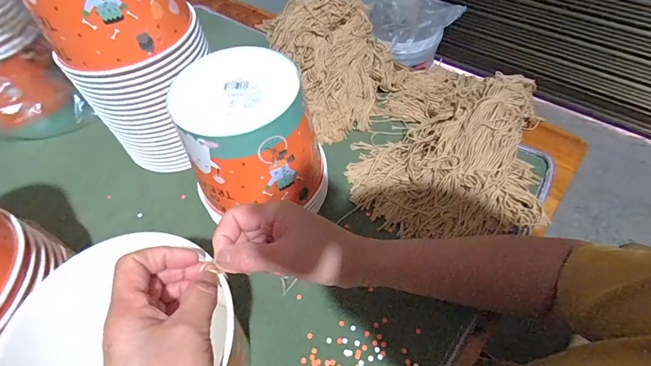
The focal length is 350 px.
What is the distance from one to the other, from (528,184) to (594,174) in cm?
109.0

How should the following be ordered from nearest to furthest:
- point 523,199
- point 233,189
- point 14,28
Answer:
point 233,189, point 523,199, point 14,28

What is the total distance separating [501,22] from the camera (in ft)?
4.75

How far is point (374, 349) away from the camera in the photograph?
1.166 feet

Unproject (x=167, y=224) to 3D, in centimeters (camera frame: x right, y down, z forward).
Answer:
(-20.6, 5.4, 45.9)

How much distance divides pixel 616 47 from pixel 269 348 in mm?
1579

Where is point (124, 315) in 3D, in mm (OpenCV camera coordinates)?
(-114, 75, 201)

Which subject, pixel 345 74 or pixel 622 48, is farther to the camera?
pixel 622 48

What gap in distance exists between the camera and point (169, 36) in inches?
15.19

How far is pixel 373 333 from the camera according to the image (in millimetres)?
364

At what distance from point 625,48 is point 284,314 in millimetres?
1554

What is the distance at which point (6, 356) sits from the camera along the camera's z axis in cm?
24.3

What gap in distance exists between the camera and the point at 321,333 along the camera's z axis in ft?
1.21

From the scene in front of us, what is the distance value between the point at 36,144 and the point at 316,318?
519mm

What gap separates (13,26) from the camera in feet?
1.53

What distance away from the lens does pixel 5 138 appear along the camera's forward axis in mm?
560

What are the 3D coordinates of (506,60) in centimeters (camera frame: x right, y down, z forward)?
(81.0, -54.6, 158.4)

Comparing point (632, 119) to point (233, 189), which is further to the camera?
point (632, 119)

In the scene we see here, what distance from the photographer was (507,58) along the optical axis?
1573mm

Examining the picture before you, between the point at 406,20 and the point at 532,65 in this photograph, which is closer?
the point at 406,20

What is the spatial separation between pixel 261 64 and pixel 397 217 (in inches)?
9.16

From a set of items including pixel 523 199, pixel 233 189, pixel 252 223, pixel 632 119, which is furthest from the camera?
pixel 632 119

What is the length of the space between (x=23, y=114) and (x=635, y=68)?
5.801 feet
